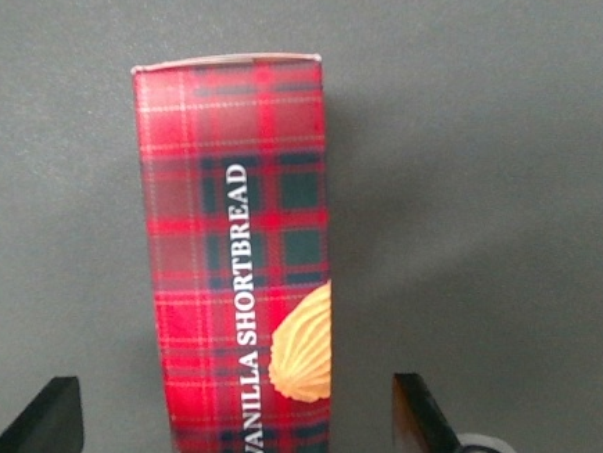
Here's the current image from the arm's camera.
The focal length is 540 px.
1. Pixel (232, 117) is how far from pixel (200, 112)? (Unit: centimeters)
0.7 cm.
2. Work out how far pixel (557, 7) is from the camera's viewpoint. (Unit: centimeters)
20.7 cm.
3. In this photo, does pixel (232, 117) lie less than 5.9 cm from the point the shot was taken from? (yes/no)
No.
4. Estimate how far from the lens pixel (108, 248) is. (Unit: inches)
8.5 in.
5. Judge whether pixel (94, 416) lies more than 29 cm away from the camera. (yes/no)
No.
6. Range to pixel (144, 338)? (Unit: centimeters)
22.3 cm.
